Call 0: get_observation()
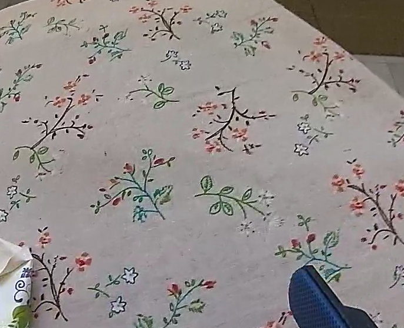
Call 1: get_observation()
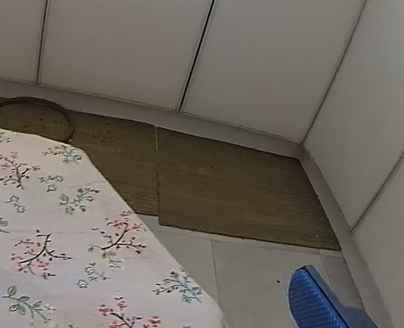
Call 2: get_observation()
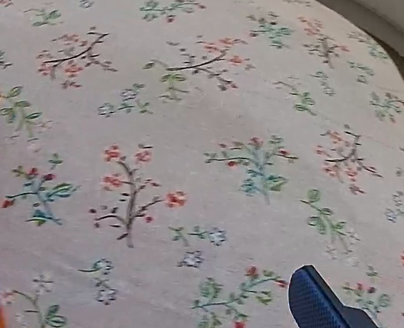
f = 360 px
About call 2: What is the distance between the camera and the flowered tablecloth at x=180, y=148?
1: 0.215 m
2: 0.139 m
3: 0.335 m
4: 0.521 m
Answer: 1
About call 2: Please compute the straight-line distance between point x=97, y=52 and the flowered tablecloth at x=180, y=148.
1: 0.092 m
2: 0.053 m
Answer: 1
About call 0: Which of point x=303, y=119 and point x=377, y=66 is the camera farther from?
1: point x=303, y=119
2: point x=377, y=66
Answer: 2
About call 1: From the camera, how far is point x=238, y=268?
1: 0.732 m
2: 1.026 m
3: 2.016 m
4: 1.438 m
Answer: 1
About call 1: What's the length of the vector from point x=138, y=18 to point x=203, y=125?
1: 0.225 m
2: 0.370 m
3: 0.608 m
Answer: 2
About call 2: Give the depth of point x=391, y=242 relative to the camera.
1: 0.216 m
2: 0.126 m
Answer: 1
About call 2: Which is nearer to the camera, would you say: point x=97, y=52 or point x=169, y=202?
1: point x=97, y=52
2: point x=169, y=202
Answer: 2
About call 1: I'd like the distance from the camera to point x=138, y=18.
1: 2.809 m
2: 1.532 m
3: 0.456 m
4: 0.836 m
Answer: 4
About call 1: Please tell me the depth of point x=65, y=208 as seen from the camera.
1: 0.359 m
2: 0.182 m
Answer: 1
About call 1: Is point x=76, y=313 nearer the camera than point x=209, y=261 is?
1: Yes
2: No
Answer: 1
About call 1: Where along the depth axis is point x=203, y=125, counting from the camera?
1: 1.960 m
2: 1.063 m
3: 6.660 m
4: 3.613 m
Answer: 2
